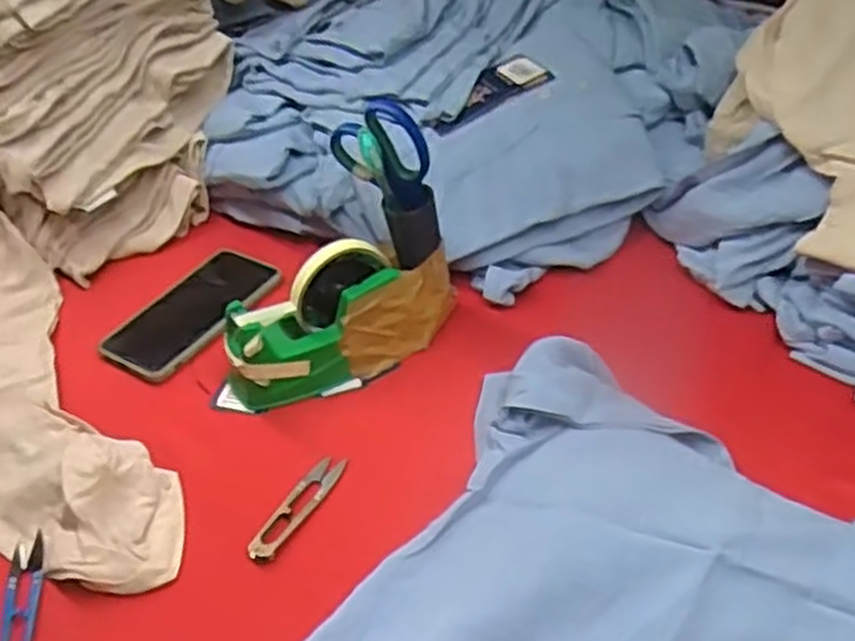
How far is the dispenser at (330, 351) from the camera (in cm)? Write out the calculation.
Opposite edges: (220, 392), (446, 261)
True size ≈ 20.5 cm
Apparent size = √((446 − 220)² + (392 − 261)²) = 261 px
Focal length ≈ 840 px
Depth = focal length × true size ÷ apparent size = 840 × 20.5 ÷ 261 = 66.0 cm
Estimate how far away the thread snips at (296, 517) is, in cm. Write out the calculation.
Opposite edges: (340, 459), (252, 560)
True size ≈ 9.4 cm
Apparent size = √((340 − 252)² + (560 − 459)²) = 134 px
Depth = focal length × true size ÷ apparent size = 840 × 9.4 ÷ 134 = 58.9 cm
